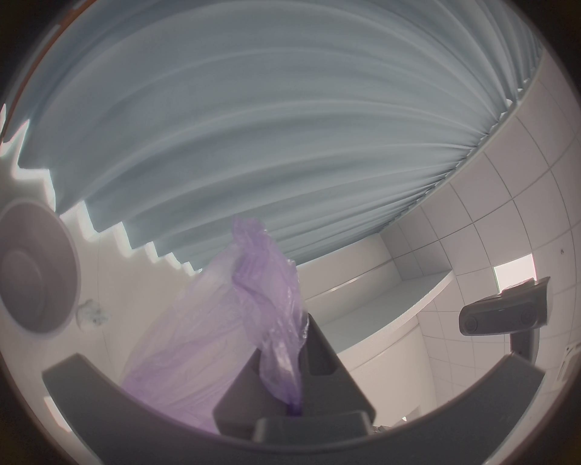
The camera is separated from point (x=205, y=211) by 1.8 ft.
In camera coordinates, point (x=334, y=300) has a depth of 8.1 ft.
Point (x=200, y=230) and point (x=304, y=245) are 3.5 ft apart.
Weighing point (x=382, y=365) against point (x=374, y=206) for camera distance, the nearer is point (x=374, y=206).
Of point (x=200, y=230) and point (x=376, y=304), the more remote from the camera is point (x=376, y=304).
Point (x=304, y=245) appears at a camera distance of 5.2 ft.
